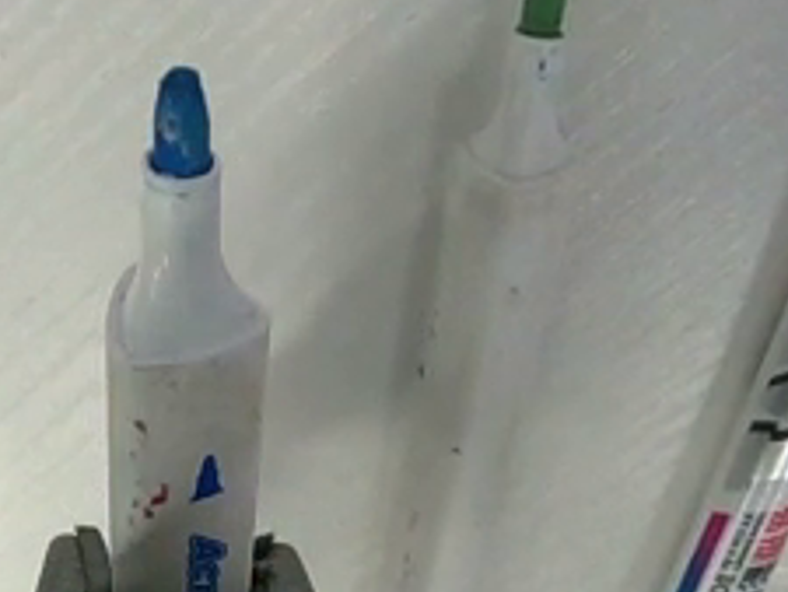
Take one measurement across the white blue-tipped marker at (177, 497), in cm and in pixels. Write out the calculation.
Physical size ≈ 1.2 cm
Endpoints: (110, 497), (257, 497)
Apparent size = 257 - 110 = 147 px
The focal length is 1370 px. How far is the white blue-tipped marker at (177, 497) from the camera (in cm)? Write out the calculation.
Depth = focal length × physical size / apparent size = 1370 × 1.2 / 147 = 11.2 cm
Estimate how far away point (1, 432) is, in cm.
17.1
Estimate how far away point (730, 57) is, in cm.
13.6
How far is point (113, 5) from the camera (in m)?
0.14
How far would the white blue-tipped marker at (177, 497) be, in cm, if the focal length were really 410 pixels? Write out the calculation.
Depth = focal length × physical size / apparent size = 410 × 1.2 / 147 = 3.3 cm
